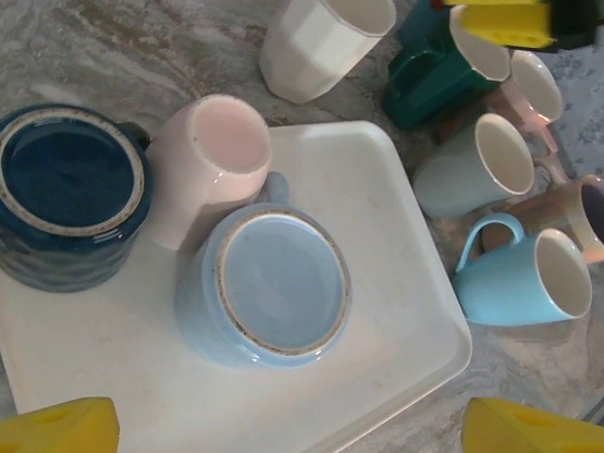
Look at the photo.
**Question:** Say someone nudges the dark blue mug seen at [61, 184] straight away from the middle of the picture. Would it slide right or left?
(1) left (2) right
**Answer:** (1)

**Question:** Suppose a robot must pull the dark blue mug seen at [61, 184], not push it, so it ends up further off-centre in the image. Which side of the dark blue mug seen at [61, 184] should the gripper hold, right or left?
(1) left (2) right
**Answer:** (1)

